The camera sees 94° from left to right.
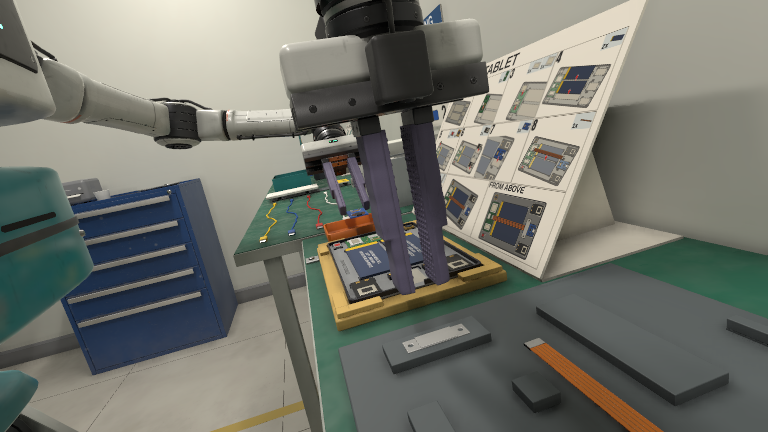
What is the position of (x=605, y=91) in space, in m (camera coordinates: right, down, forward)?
(0.225, -0.127, 0.366)

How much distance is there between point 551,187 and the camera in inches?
15.72

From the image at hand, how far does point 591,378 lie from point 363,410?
15.0 cm

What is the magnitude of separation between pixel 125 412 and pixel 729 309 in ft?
6.610

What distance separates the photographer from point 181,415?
1.451 m

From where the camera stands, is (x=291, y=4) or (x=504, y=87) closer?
(x=504, y=87)

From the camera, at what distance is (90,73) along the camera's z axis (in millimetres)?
2039

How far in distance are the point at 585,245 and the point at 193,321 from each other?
2070mm

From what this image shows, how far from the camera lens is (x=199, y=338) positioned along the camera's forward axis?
6.537 feet

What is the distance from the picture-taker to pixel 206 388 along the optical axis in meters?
1.595

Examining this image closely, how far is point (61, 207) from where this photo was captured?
344 mm

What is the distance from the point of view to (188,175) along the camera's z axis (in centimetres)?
225.3

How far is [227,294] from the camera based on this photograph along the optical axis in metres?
2.249

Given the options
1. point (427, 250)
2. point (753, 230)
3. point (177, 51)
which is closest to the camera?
point (427, 250)

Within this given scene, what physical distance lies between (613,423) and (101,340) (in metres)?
2.372

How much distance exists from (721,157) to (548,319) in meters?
0.267

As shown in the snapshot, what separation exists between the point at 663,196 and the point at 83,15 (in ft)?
9.016

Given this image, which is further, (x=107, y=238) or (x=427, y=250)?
(x=107, y=238)

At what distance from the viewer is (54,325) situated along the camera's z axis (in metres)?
2.217

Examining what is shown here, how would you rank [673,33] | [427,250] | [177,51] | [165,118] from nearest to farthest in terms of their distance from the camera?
1. [427,250]
2. [673,33]
3. [165,118]
4. [177,51]

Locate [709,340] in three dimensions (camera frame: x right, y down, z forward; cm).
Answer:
(22.3, 8.5, 24.6)

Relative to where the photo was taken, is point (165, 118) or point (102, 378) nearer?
point (165, 118)

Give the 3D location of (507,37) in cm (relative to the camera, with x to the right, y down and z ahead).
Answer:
(22.4, -32.4, 65.4)
